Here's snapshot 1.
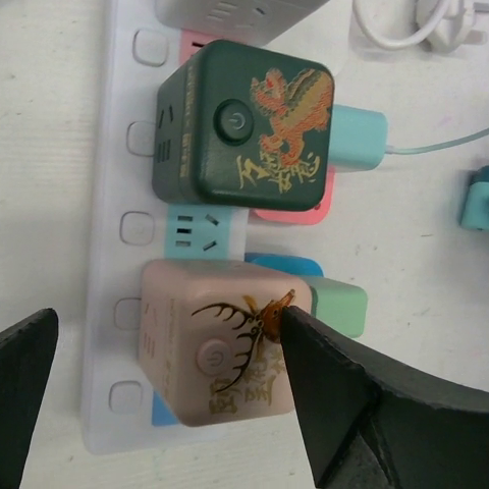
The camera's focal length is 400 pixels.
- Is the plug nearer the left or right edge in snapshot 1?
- right
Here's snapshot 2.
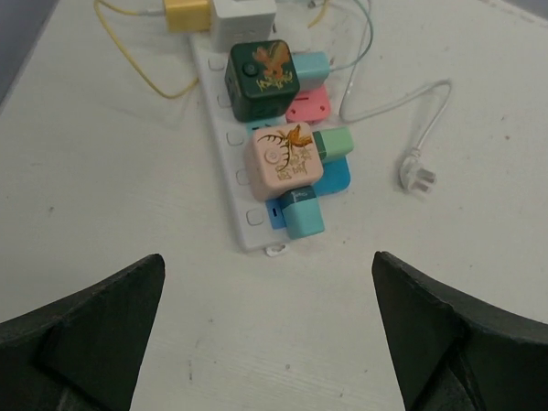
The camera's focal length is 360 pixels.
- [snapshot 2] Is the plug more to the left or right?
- right
